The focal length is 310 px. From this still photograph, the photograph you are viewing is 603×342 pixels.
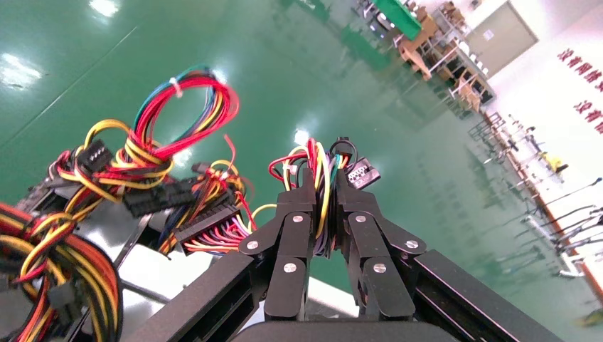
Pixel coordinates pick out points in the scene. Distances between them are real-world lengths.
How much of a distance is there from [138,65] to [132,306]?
5.679 feet

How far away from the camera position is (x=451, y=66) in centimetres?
603.2

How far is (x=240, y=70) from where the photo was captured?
2.357 meters

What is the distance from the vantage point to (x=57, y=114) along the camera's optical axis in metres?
1.233

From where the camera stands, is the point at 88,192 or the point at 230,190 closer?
the point at 88,192

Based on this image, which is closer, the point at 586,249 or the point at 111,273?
the point at 111,273

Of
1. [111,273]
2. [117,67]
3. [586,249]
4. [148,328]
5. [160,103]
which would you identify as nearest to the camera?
[148,328]

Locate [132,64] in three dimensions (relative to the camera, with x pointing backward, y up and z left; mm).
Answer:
(-1614, 575, 897)

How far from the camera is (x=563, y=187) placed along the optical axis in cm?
464.2

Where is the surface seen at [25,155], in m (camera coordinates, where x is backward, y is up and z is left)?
(-1.089, 0.066, 0.988)

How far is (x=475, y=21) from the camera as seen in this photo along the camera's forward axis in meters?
5.735

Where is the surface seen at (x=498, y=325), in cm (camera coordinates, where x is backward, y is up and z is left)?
(-7.0, -3.5, -4.4)

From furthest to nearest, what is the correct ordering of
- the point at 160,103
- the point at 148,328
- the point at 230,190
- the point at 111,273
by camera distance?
the point at 230,190, the point at 160,103, the point at 111,273, the point at 148,328

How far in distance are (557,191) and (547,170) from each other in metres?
0.390

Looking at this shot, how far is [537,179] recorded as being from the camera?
16.511 feet

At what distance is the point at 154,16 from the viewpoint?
1.957 m

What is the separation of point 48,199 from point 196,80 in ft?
0.461

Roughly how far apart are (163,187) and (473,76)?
698.4 cm

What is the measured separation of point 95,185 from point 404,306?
0.226 metres

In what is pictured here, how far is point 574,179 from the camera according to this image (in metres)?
4.547

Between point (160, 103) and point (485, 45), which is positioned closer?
point (160, 103)

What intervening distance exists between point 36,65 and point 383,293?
1.754m

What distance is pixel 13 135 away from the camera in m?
1.116
